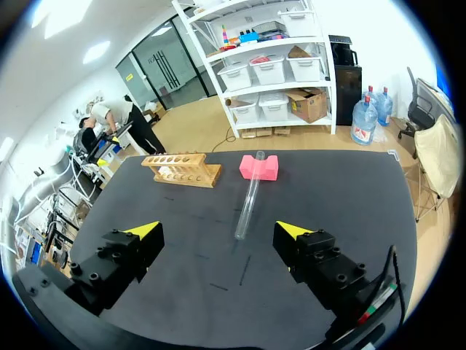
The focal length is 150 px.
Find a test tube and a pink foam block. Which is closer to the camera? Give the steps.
Test tube: at (245, 218), depth: about 28.4 cm
Pink foam block: at (269, 165), depth: about 31.3 cm
Compare the depths: 28.4 < 31.3
Closer to the camera: test tube
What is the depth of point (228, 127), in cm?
208.5
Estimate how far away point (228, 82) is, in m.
1.326
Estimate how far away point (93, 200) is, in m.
1.532
